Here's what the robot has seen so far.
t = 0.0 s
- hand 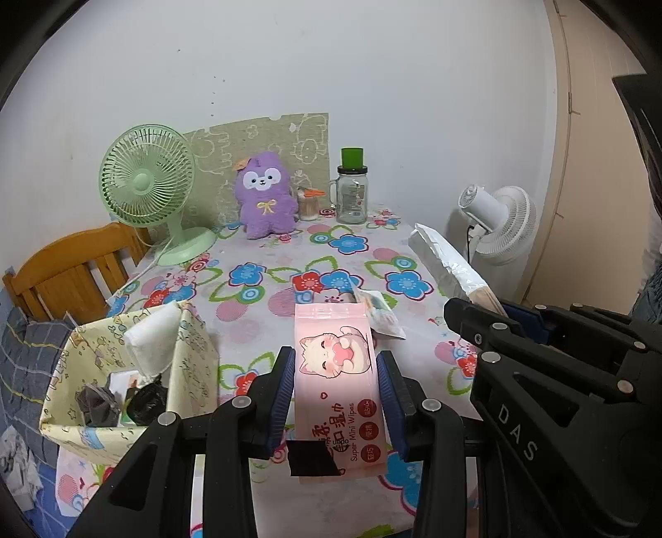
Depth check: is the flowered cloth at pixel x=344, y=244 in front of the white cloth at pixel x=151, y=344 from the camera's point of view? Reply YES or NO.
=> NO
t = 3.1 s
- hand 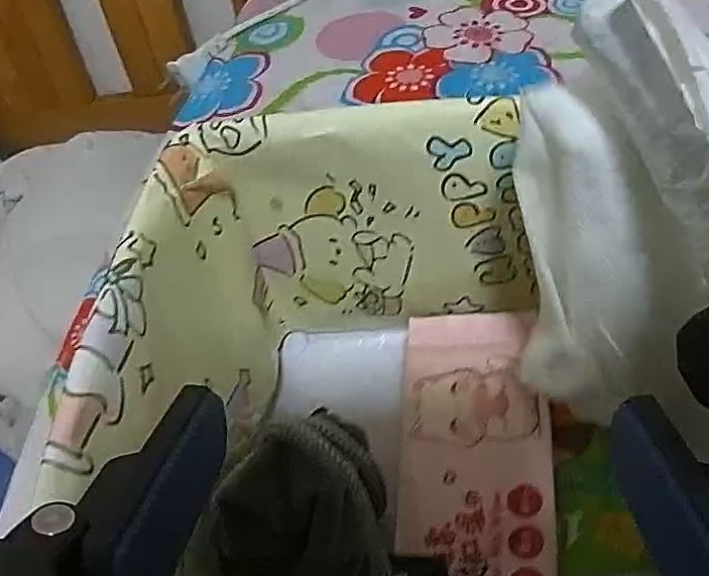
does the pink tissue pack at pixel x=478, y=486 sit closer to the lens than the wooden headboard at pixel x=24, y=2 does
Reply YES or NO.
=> YES
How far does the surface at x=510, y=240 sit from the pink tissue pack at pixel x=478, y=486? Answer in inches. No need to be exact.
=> 3
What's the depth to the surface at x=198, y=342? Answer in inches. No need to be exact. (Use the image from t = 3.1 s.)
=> 6
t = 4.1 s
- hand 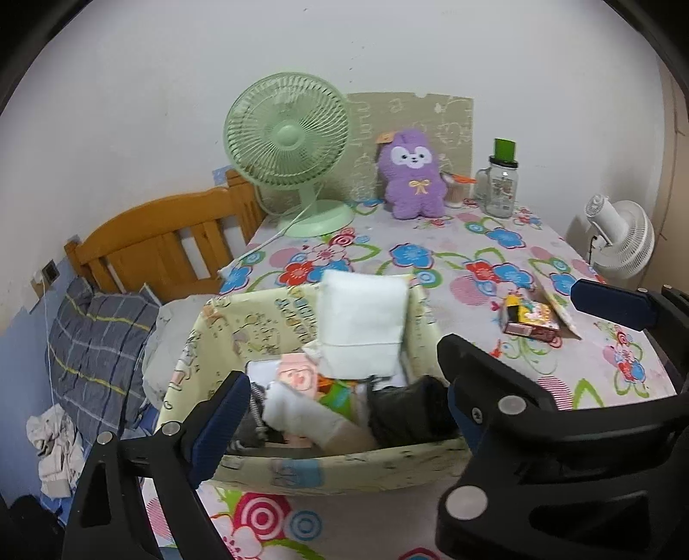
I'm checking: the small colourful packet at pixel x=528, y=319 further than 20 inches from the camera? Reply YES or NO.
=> NO
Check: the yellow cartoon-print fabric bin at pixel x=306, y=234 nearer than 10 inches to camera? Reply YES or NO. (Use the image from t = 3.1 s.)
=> YES
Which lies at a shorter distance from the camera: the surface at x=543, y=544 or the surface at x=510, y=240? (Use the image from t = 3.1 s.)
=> surface at x=543, y=544
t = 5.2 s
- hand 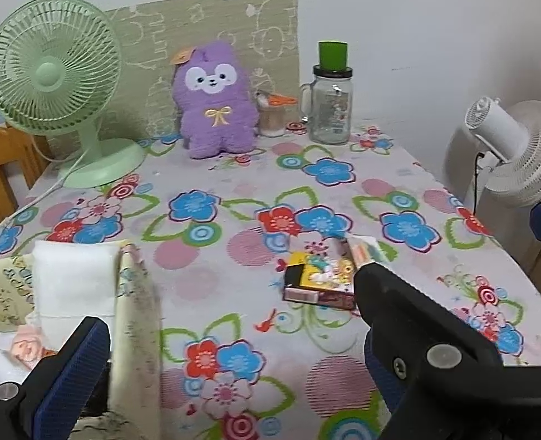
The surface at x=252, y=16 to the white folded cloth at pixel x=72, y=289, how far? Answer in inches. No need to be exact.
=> 23
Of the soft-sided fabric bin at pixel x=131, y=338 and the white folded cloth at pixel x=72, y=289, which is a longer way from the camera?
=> white folded cloth
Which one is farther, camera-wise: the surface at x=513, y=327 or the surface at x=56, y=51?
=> surface at x=56, y=51
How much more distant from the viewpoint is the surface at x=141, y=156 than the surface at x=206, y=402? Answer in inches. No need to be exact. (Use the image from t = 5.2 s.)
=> 14
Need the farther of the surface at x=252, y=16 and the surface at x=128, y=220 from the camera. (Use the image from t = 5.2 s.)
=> surface at x=252, y=16
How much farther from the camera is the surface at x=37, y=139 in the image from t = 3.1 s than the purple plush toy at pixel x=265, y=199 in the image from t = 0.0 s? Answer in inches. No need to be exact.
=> 9
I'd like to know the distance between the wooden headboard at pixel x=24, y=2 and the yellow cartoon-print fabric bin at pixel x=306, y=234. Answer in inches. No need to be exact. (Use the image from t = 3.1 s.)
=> 26
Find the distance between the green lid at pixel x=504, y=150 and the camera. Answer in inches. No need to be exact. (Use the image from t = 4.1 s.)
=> 17
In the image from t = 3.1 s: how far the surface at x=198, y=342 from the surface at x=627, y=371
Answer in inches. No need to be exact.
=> 4
